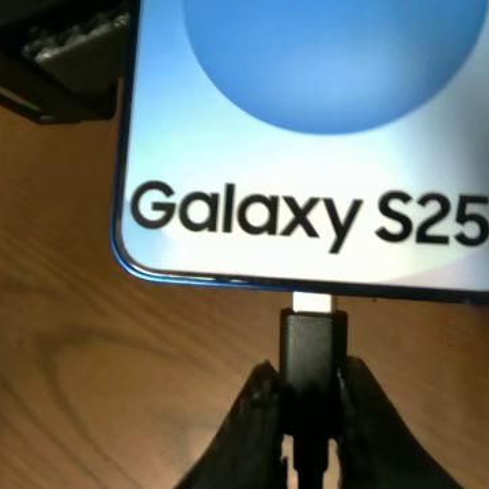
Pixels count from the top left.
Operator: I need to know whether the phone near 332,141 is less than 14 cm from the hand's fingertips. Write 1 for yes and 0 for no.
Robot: 1
